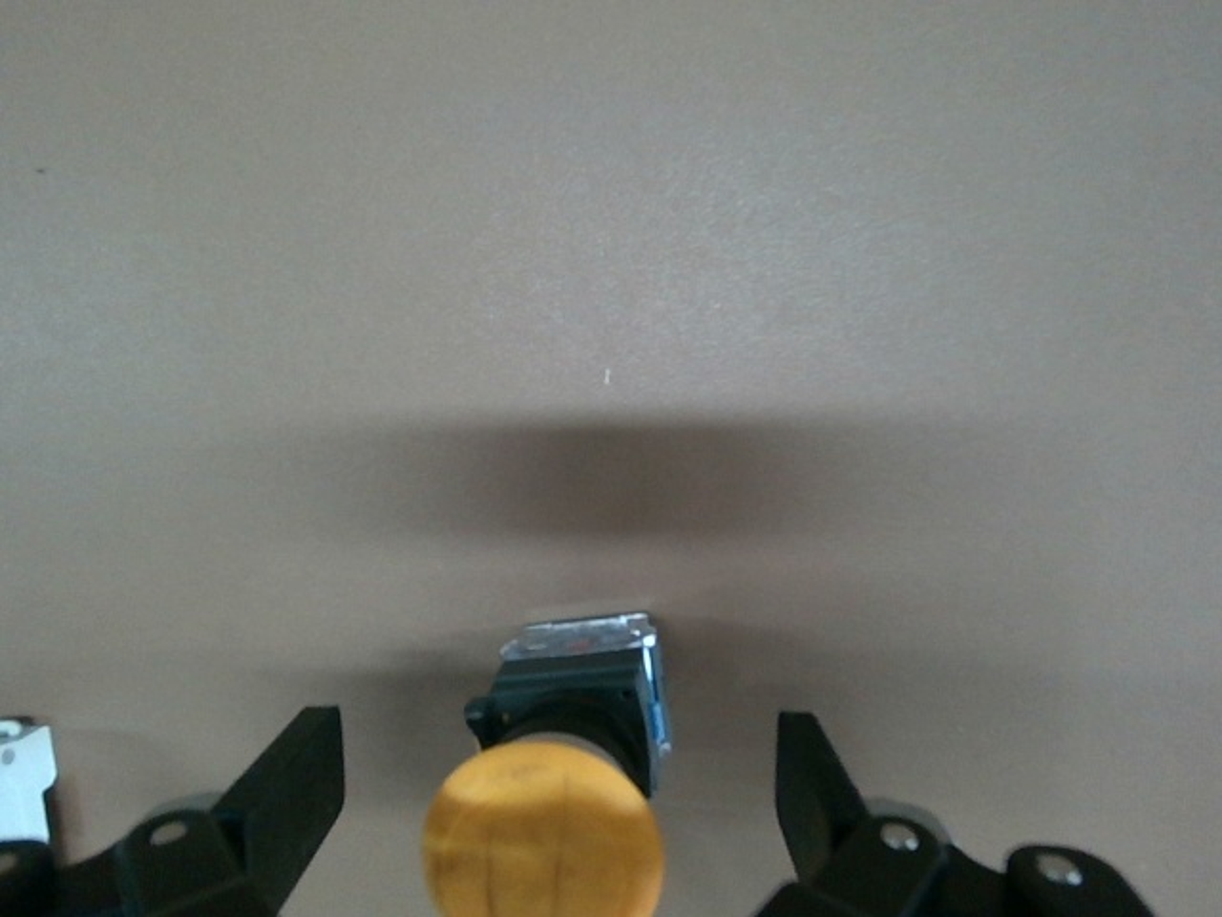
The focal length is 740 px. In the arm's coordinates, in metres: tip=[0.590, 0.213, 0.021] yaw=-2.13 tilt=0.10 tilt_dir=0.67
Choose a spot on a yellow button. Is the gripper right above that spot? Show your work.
Yellow button: at (547, 841)
Where the gripper would land: (567, 730)
Error right in the image: about 0.005 m, after correcting for the viewing angle (in raw pixels, the point is left of the landing spot)
Error up in the image: about 0.005 m, after correcting for the viewing angle (in raw pixels, the point is below the landing spot)
Image right, in the arm's axes = (cos(yaw), sin(yaw)) = (cos(-2.13), sin(-2.13)) = (-0.531, -0.848)
Image up, in the arm's axes = (-sin(yaw), cos(yaw)) = (0.848, -0.531)
Move = error right * image right + error up * image up = 0.005 * (-0.531, -0.848) + 0.005 * (0.848, -0.531) = (0.002, -0.007) m
Goal = tip + move = (0.590, 0.213) + (0.002, -0.007) = (0.592, 0.206) m
Length of the move = sqrt(0.002^2 + (-0.007)^2) = 0.007 m
Lined up (within 0.02 m)? 0.007 < 0.02, so yes
